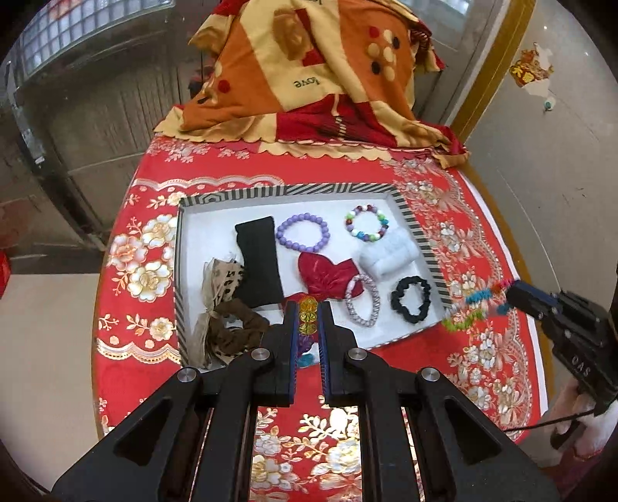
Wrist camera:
**Which is more close to camera, pixel (253, 380) or pixel (233, 91)?**
It's pixel (253, 380).

**Pixel (393, 226) nearer to the lens than pixel (299, 102)? (yes/no)**
Yes.

**Which of pixel (278, 82) and pixel (419, 239) is at the front, depth-wise?**
Pixel (419, 239) sits closer.

**Distance between pixel (253, 380) and pixel (278, 82) please**
About 0.531 m, straight-line.

**What's the range from the camera to pixel (225, 121)?**
Somewhere near 0.408 m.

